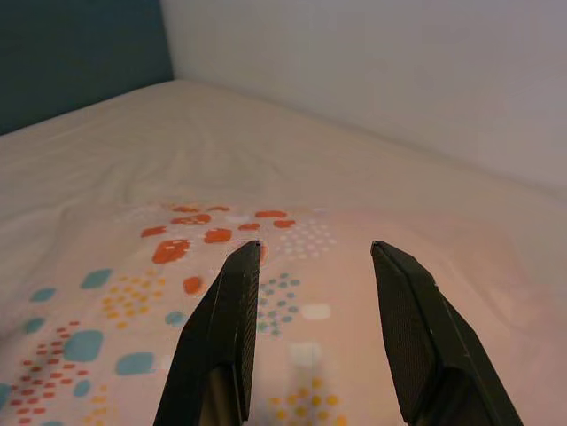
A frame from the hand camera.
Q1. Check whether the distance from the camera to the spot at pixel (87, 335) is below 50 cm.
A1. Yes.

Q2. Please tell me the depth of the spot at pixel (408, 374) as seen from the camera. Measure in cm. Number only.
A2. 8.0

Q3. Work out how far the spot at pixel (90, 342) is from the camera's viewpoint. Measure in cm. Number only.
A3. 28.5

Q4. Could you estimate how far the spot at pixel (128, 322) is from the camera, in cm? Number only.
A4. 29.6

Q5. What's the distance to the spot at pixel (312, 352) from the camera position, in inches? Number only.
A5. 10.8

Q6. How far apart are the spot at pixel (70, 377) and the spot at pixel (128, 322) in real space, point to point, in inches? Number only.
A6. 2.1

